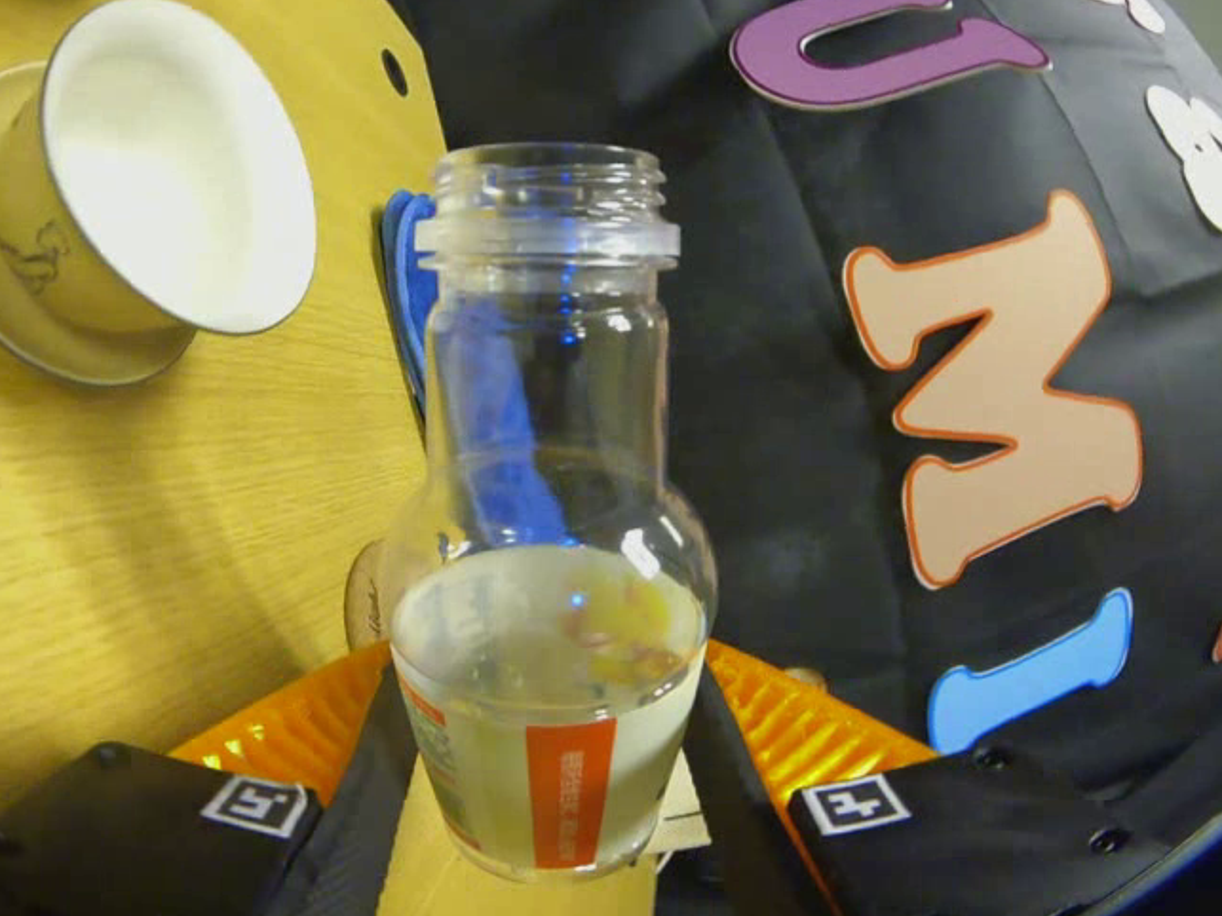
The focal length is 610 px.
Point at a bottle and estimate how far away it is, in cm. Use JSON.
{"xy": [544, 552], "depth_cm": 8.6}
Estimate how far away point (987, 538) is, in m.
0.43
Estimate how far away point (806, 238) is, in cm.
50.3
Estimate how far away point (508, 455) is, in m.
0.09
